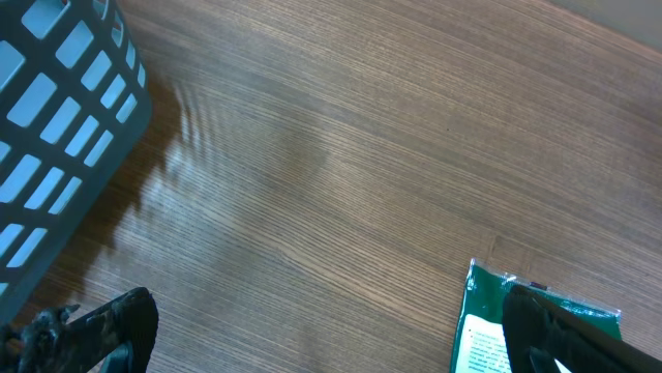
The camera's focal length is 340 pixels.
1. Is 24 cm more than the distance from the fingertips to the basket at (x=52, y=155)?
yes
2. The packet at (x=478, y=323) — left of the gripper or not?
no
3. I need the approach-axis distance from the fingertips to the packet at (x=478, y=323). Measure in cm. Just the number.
12
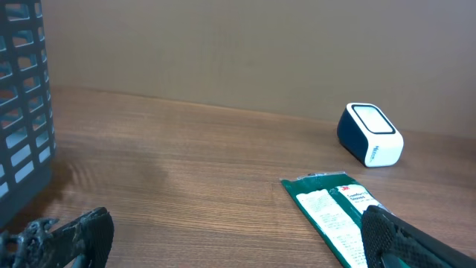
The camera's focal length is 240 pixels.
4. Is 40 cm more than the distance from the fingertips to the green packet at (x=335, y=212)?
yes
